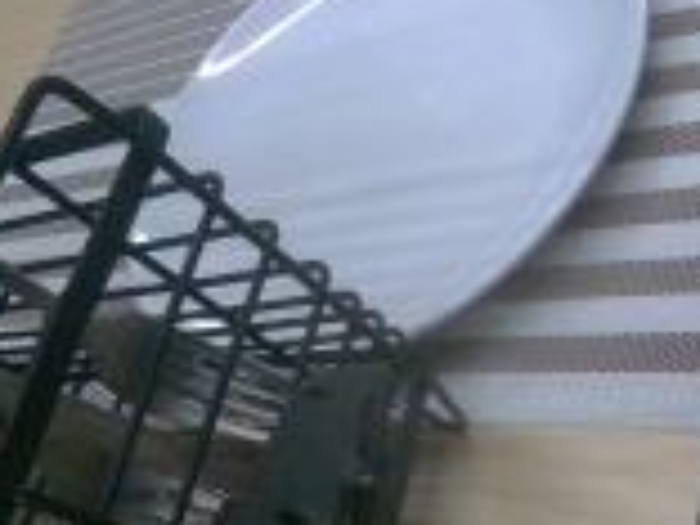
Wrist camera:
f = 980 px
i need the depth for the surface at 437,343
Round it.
Around 0.29 m.
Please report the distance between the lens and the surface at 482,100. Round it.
About 0.32 m from the camera.
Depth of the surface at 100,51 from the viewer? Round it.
The depth is 0.52 m.
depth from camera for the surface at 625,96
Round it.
Roughly 0.27 m from the viewpoint.
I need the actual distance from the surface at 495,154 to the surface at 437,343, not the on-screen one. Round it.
It's about 0.06 m.
